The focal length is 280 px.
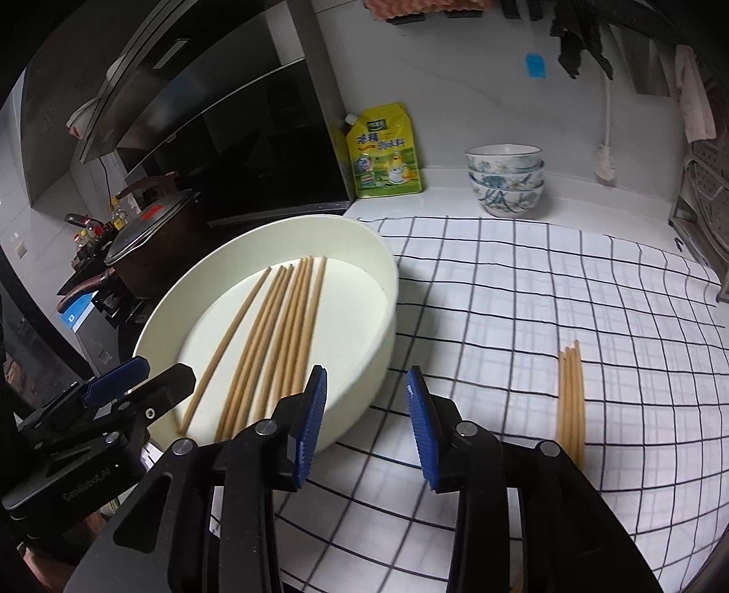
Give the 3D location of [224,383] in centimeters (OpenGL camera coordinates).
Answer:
(-14.0, -7.2, -24.7)

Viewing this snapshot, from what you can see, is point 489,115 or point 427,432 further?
point 489,115

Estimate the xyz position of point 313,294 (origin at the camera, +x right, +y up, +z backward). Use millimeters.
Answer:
(-56, 18, -297)

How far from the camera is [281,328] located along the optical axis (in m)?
0.272

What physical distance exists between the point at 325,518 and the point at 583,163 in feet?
1.982

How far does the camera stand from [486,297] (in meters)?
0.275

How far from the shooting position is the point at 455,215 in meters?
0.401

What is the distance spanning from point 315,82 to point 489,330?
0.449m

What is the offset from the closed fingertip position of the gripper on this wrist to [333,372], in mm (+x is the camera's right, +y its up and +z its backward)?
(-29, -15, -101)

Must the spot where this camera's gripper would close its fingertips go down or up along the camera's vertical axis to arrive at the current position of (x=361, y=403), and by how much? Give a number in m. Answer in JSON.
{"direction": "down", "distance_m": 0.027}

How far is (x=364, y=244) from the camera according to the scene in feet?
0.920

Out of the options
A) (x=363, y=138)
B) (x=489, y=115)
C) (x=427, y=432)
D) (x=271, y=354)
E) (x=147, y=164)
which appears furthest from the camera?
(x=147, y=164)

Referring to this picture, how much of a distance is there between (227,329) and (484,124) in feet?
1.649

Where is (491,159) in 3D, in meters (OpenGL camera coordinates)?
(0.163, 0.197, -0.299)

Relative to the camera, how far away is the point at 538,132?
333mm

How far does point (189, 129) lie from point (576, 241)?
0.789m

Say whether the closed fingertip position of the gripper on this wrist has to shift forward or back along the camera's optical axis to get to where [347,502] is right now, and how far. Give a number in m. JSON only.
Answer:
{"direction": "forward", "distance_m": 0.041}

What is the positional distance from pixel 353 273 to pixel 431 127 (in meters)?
0.326

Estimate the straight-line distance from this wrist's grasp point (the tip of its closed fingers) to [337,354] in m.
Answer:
0.117

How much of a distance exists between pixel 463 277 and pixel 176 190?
467 mm

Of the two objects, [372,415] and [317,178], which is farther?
[317,178]

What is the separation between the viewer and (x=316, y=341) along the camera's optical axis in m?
0.259

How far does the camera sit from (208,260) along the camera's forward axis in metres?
0.326

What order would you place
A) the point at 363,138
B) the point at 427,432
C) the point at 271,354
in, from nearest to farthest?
the point at 427,432, the point at 271,354, the point at 363,138

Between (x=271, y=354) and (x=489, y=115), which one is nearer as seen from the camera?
(x=271, y=354)

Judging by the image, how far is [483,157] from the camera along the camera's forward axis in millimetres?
304

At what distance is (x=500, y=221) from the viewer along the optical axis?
328 millimetres
